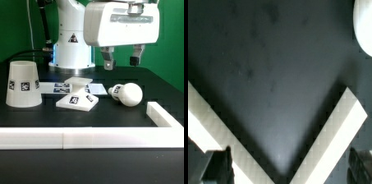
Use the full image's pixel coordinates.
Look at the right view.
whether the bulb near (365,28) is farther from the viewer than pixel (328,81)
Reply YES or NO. NO
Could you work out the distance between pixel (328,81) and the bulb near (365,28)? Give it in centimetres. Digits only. 6.7
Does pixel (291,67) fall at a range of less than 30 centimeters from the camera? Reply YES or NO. YES
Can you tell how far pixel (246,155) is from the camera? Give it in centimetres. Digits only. 21.1
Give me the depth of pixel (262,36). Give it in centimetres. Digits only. 18.5
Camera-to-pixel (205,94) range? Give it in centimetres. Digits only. 20.1
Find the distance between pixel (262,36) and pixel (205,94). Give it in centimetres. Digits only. 10.2
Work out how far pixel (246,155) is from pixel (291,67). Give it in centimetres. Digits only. 10.8
